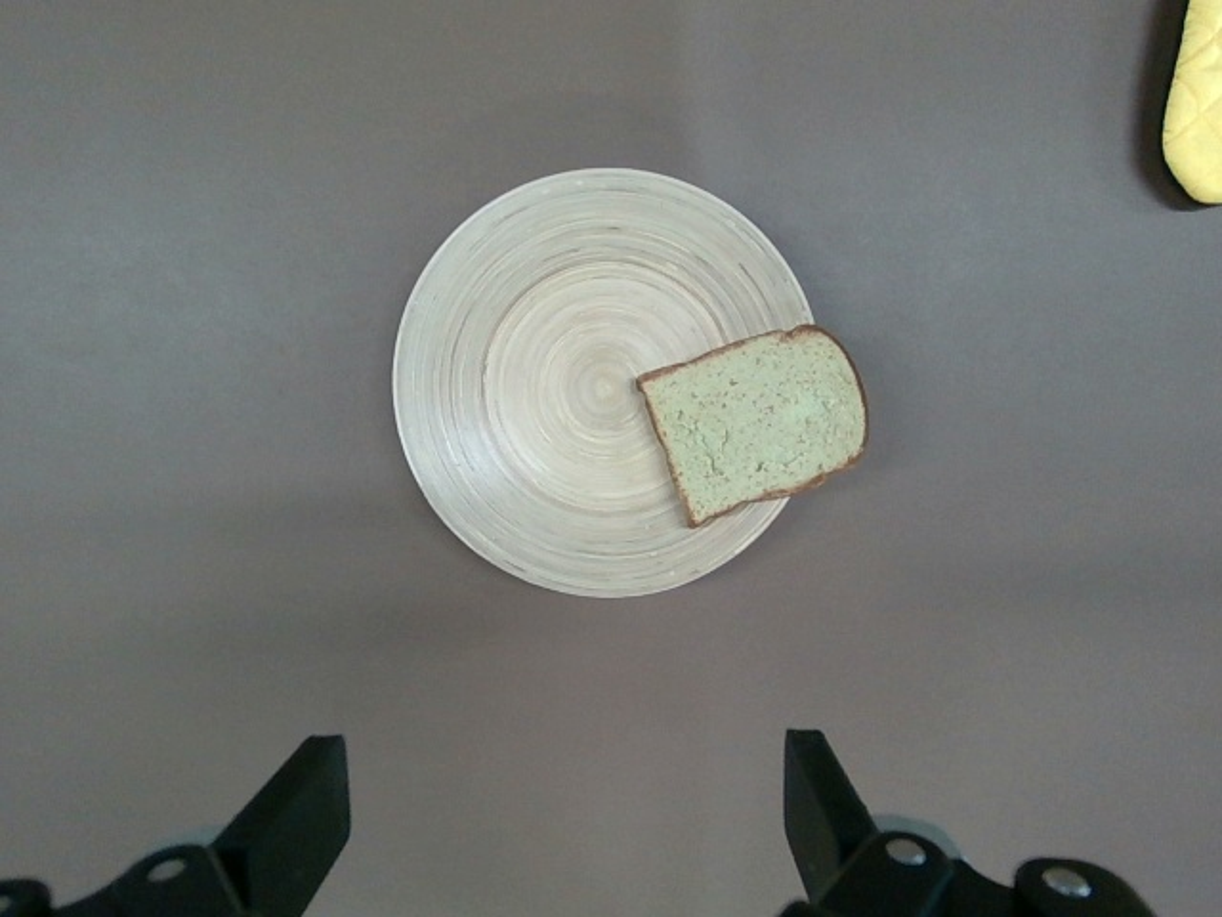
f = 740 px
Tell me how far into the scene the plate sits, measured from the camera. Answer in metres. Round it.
0.53
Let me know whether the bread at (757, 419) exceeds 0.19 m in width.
Nope.
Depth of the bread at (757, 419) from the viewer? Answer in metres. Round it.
0.51
